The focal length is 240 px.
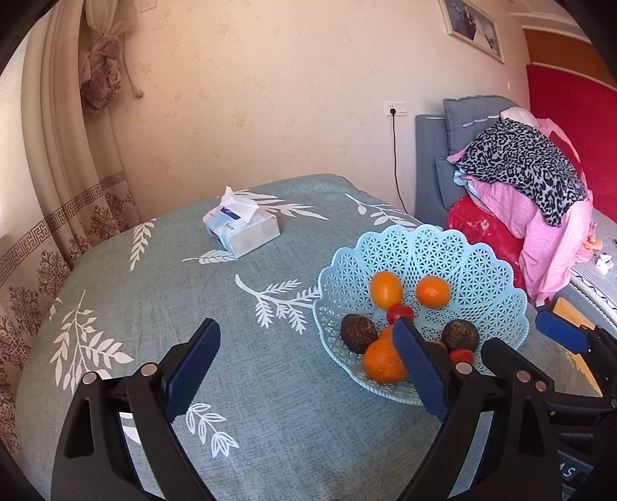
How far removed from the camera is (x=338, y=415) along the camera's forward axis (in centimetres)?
16.5

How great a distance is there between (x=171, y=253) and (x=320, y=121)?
1028 mm

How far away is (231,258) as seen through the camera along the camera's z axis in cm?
37.1

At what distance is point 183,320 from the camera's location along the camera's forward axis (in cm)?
27.3

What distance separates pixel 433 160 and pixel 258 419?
1.584 meters

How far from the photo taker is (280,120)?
1030mm

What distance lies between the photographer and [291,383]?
0.646 ft

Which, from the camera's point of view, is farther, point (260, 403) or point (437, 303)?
point (437, 303)

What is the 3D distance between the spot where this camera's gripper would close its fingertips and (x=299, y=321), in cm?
13.3

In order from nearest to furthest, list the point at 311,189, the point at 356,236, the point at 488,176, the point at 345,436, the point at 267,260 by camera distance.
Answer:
the point at 345,436 → the point at 267,260 → the point at 356,236 → the point at 311,189 → the point at 488,176

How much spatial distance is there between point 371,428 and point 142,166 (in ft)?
4.093

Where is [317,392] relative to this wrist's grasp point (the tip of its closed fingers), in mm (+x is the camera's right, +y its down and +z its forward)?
(11, 88, 56)

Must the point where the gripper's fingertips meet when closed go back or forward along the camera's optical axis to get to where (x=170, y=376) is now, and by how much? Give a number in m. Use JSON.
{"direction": "back", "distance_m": 0.065}

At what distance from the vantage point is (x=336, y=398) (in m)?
0.179

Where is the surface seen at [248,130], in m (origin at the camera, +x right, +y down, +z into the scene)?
(-0.276, -0.593, 1.002)

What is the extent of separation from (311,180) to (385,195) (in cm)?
104.5

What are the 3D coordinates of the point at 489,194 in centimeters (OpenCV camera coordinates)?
(100.4, -32.7, 98.6)

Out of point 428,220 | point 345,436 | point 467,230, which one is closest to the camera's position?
point 345,436

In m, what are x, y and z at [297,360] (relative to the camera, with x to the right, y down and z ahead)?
(-0.008, 0.104, 0.217)

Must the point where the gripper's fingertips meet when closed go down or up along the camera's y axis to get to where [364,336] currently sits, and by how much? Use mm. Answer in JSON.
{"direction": "down", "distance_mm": 36}

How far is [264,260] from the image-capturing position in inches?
13.89

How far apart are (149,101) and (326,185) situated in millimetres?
967

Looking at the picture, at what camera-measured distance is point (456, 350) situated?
0.161 m

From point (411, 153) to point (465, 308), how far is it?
145.6cm

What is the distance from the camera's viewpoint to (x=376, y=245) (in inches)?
11.02

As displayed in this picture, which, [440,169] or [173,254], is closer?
[173,254]

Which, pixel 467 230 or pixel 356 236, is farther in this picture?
pixel 467 230
